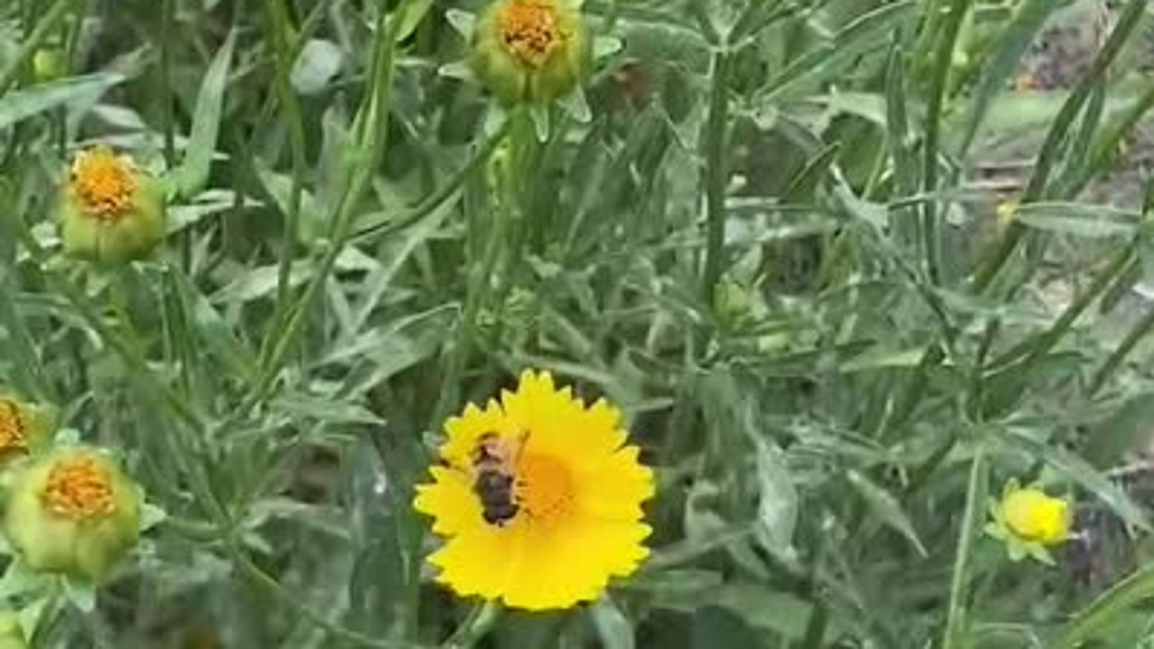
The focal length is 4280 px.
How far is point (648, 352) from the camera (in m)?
1.042
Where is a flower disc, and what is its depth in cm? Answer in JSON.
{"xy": [537, 499], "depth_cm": 93.0}
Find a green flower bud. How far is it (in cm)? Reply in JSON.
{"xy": [111, 210], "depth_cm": 83.6}
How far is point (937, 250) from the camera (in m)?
0.956
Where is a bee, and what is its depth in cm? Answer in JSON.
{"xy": [497, 476], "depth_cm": 91.7}
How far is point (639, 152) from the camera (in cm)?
100.4
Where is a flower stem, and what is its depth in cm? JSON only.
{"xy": [717, 178], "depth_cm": 92.3}
